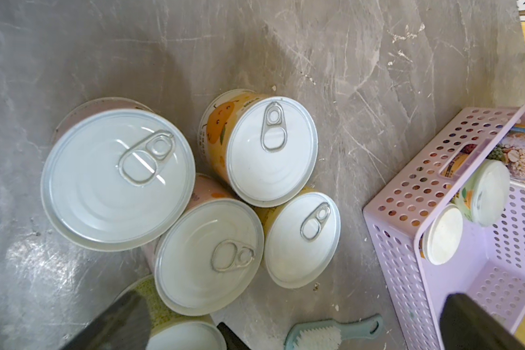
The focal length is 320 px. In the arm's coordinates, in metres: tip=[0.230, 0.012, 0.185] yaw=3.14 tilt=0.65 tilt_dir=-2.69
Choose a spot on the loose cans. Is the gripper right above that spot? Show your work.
Loose cans: pixel (208, 255)
Going straight down, the gripper lands at: (178, 185)
Gap right in the picture ≈ 0.016 m
Gap up in the picture ≈ -0.049 m
Picture right, in the arm's axes = (cos(yaw), sin(yaw)) = (cos(3.14), sin(3.14)) = (-1.000, 0.002)
Picture up, in the arm's axes = (-sin(yaw), cos(yaw)) = (-0.002, -1.000)
Move = gap right · picture right + gap up · picture up = 0.016 · (-1.000, 0.002) + (-0.049) · (-0.002, -1.000) = (-0.016, 0.049) m
Target = tip + move = (0.230, 0.012) + (-0.016, 0.049) = (0.214, 0.061) m
Distance to move = √((-0.016)² + 0.049²) = 0.052 m
Lined up (within 0.02 m)? 0.052 ≥ 0.02, so no
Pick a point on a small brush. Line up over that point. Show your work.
Small brush: pixel (326, 338)
Going straight down, the gripper lands at: (178, 185)
Gap right in the picture ≈ 0.160 m
Gap up in the picture ≈ -0.219 m
Picture right, in the arm's axes = (cos(yaw), sin(yaw)) = (cos(3.14), sin(3.14)) = (-1.000, 0.002)
Picture up, in the arm's axes = (-sin(yaw), cos(yaw)) = (-0.002, -1.000)
Move = gap right · picture right + gap up · picture up = 0.160 · (-1.000, 0.002) + (-0.219) · (-0.002, -1.000) = (-0.160, 0.219) m
Target = tip + move = (0.230, 0.012) + (-0.160, 0.219) = (0.070, 0.231) m
Distance to move = √((-0.160)² + 0.219²) = 0.271 m
Lined up already (within 0.02 m)? 0.271 ≥ 0.02, so no
